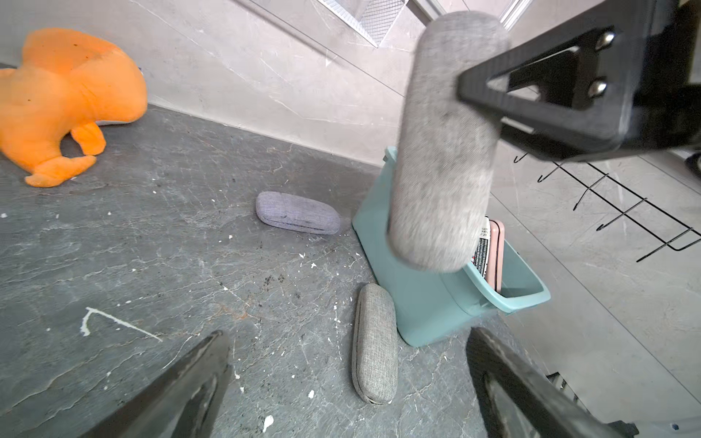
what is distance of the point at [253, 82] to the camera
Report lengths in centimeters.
Maybe 54.8 cm.
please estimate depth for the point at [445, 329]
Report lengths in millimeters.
About 358 mm.
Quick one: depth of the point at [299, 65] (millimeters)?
Roughly 567 mm from the viewpoint.
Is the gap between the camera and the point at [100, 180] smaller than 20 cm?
no
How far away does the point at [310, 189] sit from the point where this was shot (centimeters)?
Roughly 55.4 cm from the viewpoint.
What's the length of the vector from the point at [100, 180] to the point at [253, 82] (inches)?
approx 13.7 in
